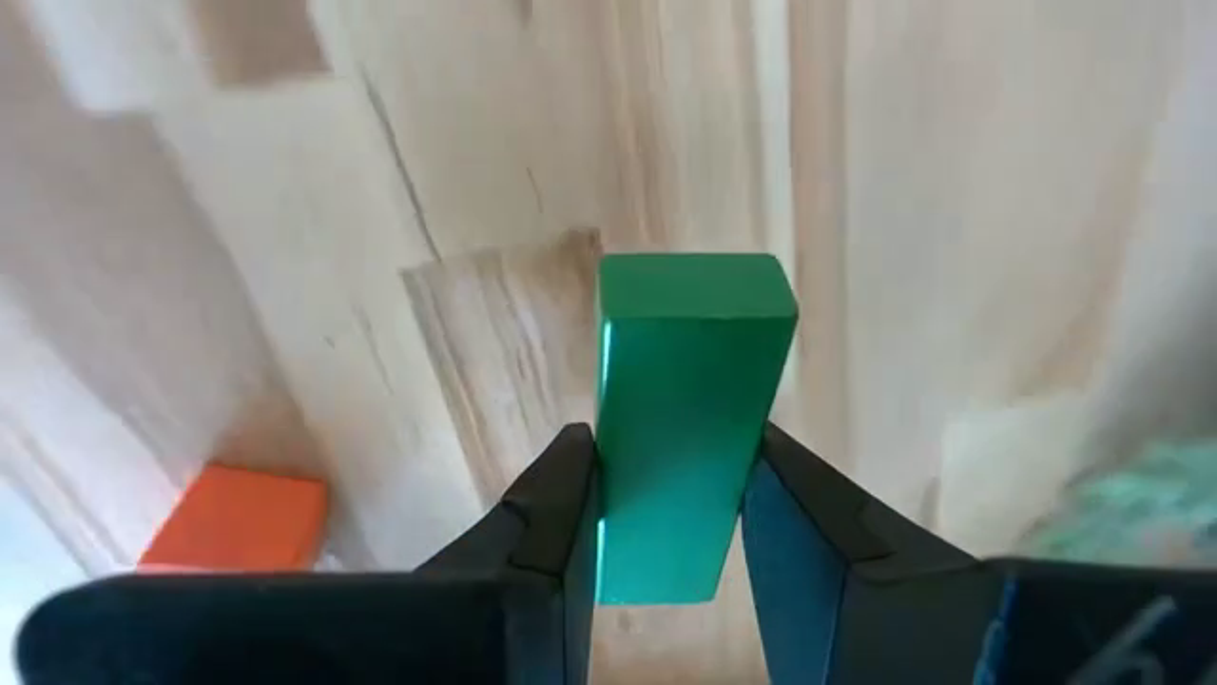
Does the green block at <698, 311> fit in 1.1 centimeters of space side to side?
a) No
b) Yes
a) No

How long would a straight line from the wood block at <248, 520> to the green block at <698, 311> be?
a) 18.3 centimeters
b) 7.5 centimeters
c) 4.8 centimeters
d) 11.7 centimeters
d) 11.7 centimeters

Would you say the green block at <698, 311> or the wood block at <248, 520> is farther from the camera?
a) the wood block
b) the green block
a) the wood block

